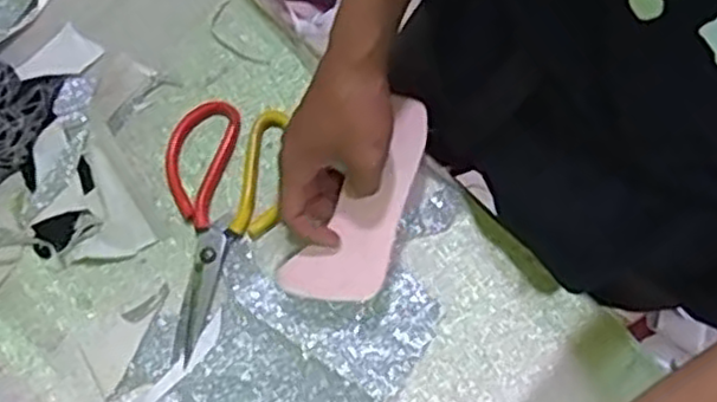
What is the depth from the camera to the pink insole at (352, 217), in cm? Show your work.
Opposite edges: (423, 105), (291, 295)
Real size across the line of sight ~ 17.2 cm
Size in pixels = sqrt((423 - 291)**2 + (295 - 105)**2) = 231 px
Focal length ~ 800 px
Distance = focal length * real size / size in pixels = 800 * 17.2 / 231 = 59.6 cm
